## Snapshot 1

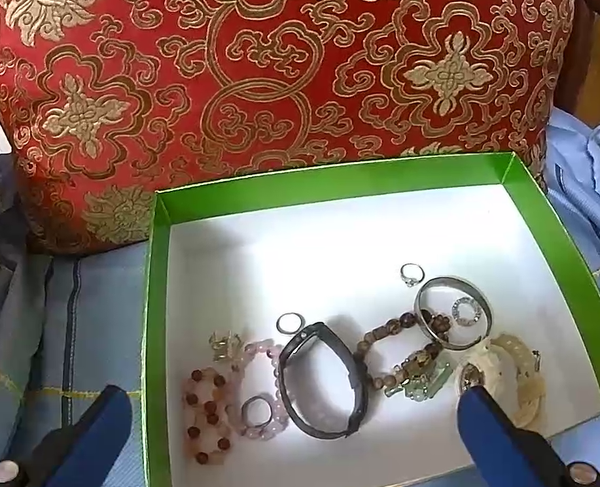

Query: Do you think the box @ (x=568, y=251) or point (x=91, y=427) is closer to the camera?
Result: point (x=91, y=427)
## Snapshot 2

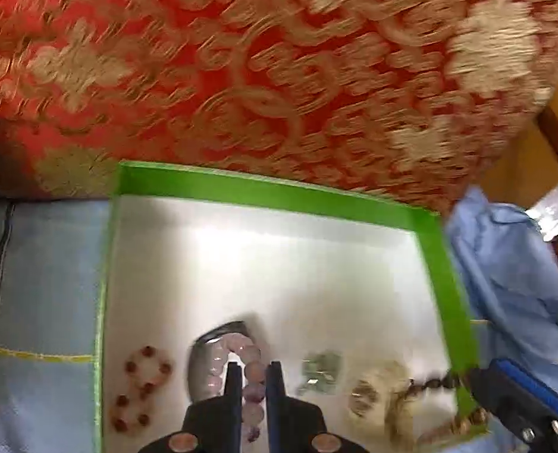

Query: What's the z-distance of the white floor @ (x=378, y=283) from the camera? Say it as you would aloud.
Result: thirteen inches
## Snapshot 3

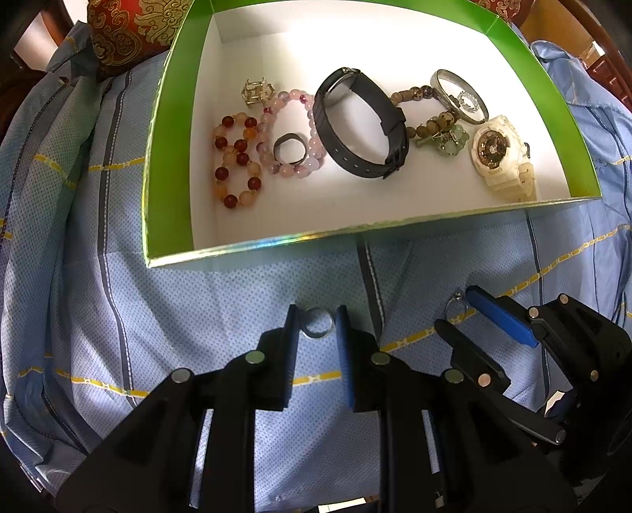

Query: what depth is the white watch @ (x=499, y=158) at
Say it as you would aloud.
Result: five inches
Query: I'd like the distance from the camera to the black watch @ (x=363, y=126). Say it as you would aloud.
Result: six inches
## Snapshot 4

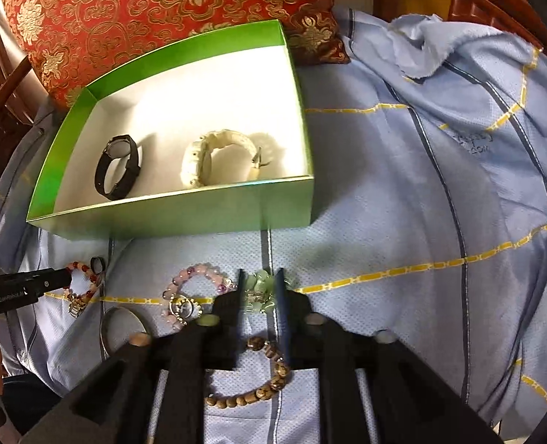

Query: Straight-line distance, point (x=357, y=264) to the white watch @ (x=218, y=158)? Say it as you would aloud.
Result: six inches
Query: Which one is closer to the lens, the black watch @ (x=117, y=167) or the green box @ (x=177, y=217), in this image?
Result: the green box
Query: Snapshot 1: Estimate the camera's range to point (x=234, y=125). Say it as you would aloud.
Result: nine inches
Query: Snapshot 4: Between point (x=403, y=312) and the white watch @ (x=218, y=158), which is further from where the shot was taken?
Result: the white watch @ (x=218, y=158)
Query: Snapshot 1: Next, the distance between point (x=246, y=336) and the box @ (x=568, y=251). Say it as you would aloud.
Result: nine inches
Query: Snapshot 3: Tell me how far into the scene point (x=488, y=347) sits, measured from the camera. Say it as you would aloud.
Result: five inches
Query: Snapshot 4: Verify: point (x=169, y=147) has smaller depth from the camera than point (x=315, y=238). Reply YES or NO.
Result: NO
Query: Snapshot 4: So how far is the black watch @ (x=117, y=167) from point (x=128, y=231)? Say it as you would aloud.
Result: four inches
